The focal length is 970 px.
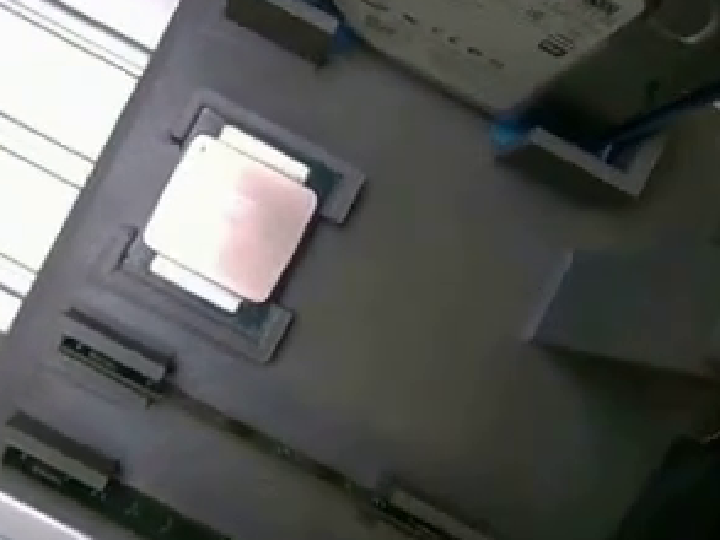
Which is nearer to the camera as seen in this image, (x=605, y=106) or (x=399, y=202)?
(x=605, y=106)

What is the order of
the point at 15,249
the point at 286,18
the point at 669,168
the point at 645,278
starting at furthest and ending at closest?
the point at 669,168 > the point at 15,249 > the point at 286,18 > the point at 645,278

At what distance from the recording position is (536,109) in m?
0.282

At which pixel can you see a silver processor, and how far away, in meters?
[232,219], 0.283 meters

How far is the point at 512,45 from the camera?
0.246 metres

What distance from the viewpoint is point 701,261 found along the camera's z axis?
0.709 feet

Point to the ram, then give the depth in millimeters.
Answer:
(178, 526), 289 millimeters

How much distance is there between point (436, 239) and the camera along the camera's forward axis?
1.002 feet

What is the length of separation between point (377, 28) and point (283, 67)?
0.036m

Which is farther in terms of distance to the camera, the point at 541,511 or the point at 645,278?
the point at 541,511

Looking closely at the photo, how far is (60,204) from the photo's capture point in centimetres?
29.7

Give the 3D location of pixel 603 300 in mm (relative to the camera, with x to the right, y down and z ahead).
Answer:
(63, 8, 268)

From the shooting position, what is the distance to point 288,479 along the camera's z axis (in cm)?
29.8

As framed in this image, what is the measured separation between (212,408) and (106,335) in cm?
4.0

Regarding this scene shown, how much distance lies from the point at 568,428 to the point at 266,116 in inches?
5.28

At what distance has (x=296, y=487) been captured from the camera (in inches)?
11.74

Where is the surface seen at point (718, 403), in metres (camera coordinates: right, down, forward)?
(0.106, 0.040, 0.305)

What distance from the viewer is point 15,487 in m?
0.291

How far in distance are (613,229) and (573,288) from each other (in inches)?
1.13

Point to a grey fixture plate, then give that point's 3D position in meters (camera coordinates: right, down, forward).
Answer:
(465,425), at (0.032, 0.048, 0.305)
